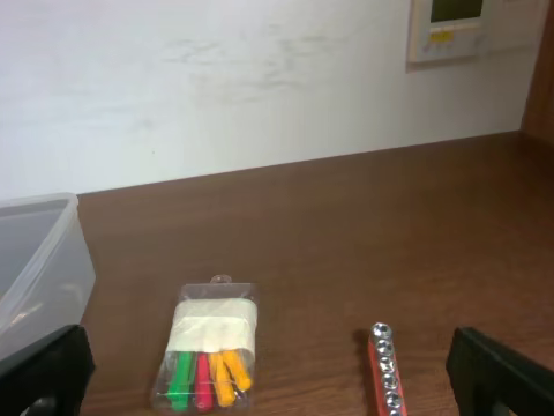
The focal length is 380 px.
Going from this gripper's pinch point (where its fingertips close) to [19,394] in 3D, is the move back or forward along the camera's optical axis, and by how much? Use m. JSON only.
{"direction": "back", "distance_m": 0.026}

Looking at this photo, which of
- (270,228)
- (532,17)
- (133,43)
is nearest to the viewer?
(270,228)

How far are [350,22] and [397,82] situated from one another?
12.6 centimetres

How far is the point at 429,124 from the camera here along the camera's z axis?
656mm

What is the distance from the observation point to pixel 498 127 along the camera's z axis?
2.246 ft

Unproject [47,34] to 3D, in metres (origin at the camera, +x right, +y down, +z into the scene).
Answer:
(-0.307, -0.233, 0.487)

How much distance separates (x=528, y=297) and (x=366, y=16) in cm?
43.0

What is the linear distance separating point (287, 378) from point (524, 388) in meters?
0.240

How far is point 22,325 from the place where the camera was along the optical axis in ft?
0.795

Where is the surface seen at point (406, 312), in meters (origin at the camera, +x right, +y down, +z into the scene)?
(0.115, 0.092, 0.335)

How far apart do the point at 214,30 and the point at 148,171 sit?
9.44 inches

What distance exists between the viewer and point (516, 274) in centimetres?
36.7

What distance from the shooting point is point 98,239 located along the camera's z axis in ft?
1.561

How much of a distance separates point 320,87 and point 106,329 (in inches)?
17.78

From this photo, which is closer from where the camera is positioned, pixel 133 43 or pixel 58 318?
pixel 58 318

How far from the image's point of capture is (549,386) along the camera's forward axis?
64mm

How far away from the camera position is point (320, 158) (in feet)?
2.134

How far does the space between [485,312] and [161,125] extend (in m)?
0.486

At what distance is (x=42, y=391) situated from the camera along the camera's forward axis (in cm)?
7.5

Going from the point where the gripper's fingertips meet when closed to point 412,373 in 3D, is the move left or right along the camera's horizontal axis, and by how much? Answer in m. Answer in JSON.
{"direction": "right", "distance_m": 0.104}

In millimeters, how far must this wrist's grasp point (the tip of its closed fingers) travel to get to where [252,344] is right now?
204

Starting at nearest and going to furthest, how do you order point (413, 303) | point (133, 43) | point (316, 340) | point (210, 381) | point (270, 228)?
1. point (210, 381)
2. point (316, 340)
3. point (413, 303)
4. point (270, 228)
5. point (133, 43)

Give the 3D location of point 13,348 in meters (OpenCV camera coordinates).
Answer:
(-0.169, 0.090, 0.233)

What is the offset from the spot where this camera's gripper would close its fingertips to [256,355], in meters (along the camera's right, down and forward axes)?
(-0.013, 0.085, 0.210)

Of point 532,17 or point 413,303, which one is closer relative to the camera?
point 413,303

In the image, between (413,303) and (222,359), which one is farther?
(413,303)

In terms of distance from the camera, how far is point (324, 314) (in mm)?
339
